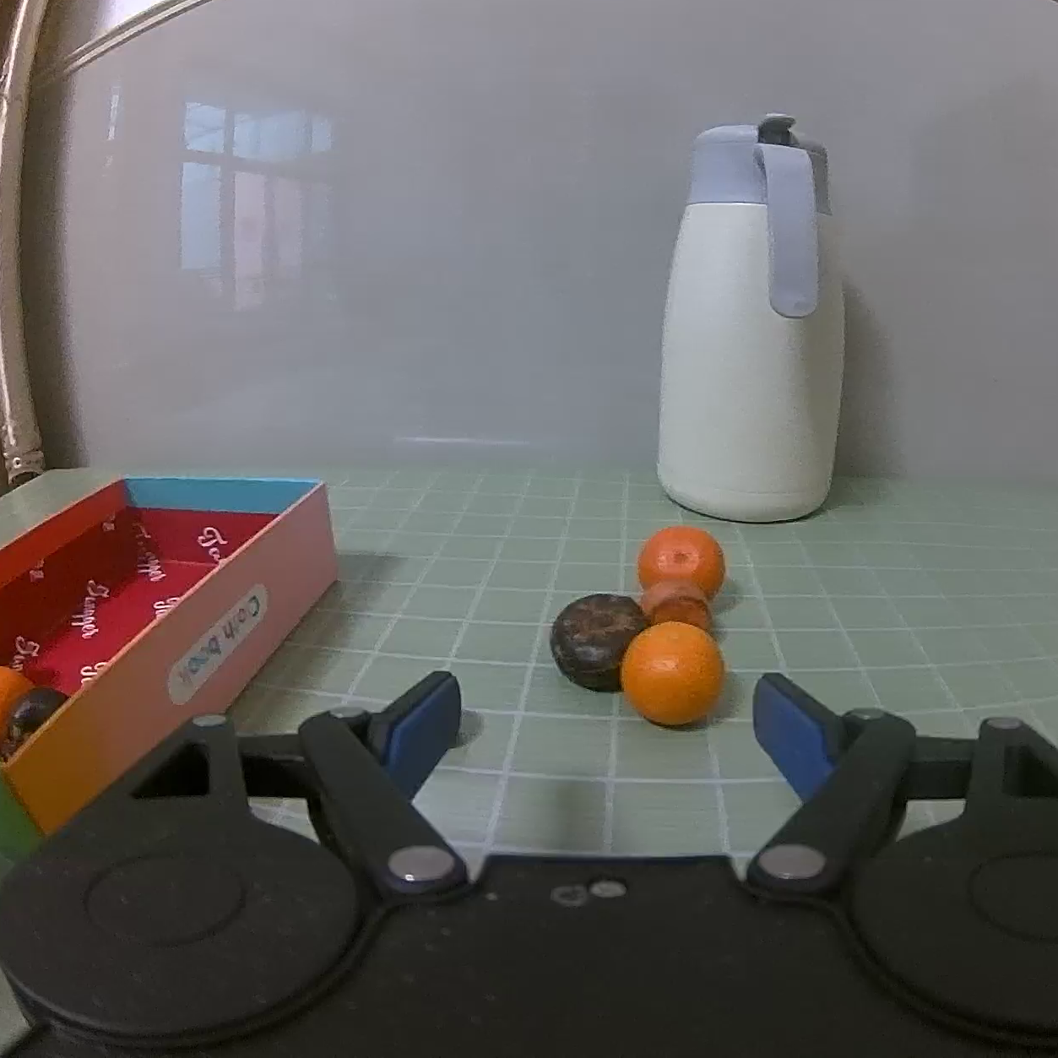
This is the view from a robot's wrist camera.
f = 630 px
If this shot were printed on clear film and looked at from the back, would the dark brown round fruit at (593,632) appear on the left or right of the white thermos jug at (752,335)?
right

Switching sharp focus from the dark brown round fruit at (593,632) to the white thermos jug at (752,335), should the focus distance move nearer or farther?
farther

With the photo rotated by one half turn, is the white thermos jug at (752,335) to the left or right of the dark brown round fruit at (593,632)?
left

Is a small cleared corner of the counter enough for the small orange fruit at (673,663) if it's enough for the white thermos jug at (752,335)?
yes

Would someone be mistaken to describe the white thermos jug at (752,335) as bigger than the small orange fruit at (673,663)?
no

